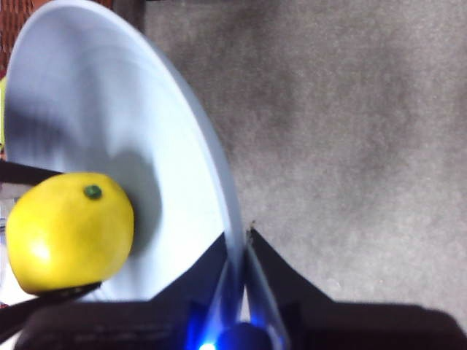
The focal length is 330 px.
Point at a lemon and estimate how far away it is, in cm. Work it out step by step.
Location: (70, 225)
Edges: (59, 175), (81, 284)
Span in pixels = sqrt((81 - 59)^2 + (284 - 175)^2) = 111 px
Actual span ≈ 6.1 cm
Distance = focal length * actual span / span in pixels = 330 * 6.1 / 111 = 18.1 cm
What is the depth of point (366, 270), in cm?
20.7
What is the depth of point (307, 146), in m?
0.223
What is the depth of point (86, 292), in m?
0.186
